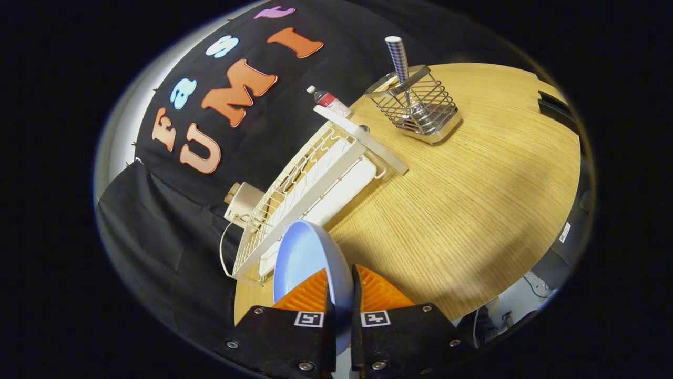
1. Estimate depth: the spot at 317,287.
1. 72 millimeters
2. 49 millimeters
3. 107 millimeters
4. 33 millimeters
3
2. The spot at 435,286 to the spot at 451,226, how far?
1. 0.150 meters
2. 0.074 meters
2
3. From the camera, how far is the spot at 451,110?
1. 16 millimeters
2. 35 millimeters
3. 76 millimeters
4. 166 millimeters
4
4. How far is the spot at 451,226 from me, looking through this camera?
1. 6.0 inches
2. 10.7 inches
1
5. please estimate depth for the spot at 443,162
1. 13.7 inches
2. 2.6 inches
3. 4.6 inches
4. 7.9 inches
4
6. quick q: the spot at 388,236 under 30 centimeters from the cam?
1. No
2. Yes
2
